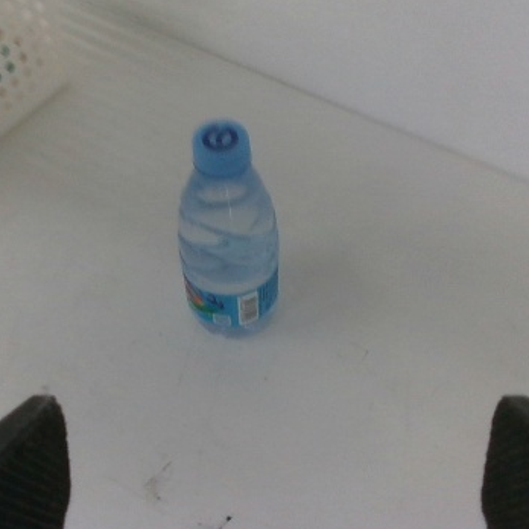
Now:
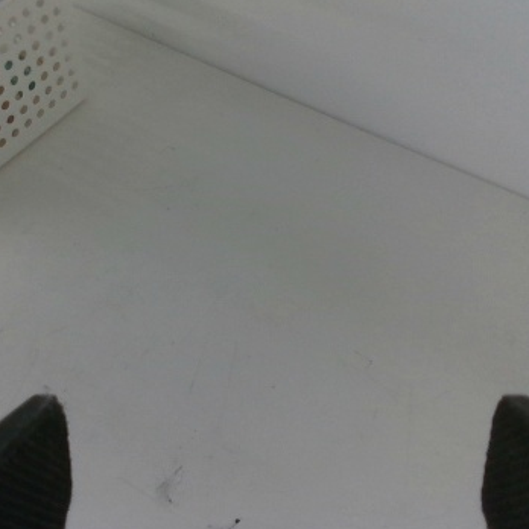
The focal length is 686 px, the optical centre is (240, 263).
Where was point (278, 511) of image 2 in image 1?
[272, 507]
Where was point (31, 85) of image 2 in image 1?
[9, 67]
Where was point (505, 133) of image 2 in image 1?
[503, 112]
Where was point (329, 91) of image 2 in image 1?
[320, 73]
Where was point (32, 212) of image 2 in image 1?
[13, 199]
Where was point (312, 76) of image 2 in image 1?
[303, 57]
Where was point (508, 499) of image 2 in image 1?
on the gripper
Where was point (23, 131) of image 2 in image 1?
[2, 116]
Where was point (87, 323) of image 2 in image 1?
[70, 313]
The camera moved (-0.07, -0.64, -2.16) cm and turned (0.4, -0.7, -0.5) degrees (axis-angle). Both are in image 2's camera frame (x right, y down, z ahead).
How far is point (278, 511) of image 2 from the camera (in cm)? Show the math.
Match in image 1: (272, 507)
Lens distortion: small
Without the rotation = (272, 507) rotated by (-0.4, 0.7, 0.5) degrees = (278, 513)
Disparity in y = 513 - 511 = 2 px, too small to triangulate
Estimated depth ≈ 44.4 cm
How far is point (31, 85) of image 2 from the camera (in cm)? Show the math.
Match in image 1: (9, 67)
Lens distortion: small
Without the rotation = (9, 67) rotated by (-0.4, 0.7, 0.5) degrees = (20, 71)
Disparity in y = 71 - 85 = -14 px
Pixels from centre = 71 - 263 = -192 px
Depth = (focal length * move down - pixels from centre * move ahead) / disparity = (686 * (-0.64) - (-192) * (-2.16)) / (-14) = (-439.04 - 414.72) / (-14) = -853.76 / (-14) = 61.0 cm
